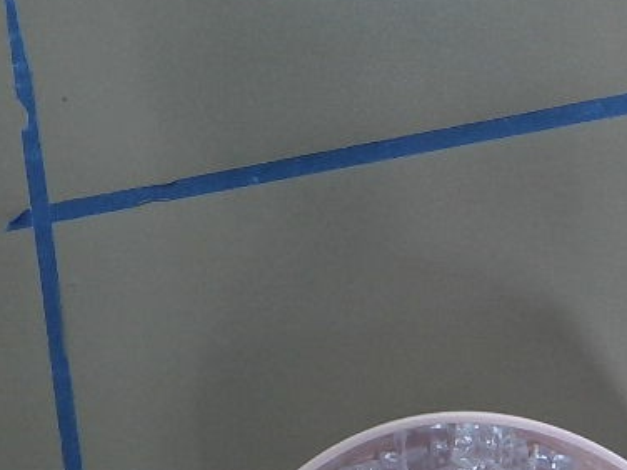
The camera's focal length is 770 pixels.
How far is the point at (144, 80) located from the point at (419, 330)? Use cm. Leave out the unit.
18.9

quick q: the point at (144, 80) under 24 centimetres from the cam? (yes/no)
No

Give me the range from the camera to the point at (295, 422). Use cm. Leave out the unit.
38.6

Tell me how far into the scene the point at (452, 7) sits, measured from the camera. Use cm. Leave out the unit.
37.5

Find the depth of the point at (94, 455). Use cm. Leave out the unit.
40.3

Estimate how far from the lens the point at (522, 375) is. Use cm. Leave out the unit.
36.7

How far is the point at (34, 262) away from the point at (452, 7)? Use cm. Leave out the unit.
25.0

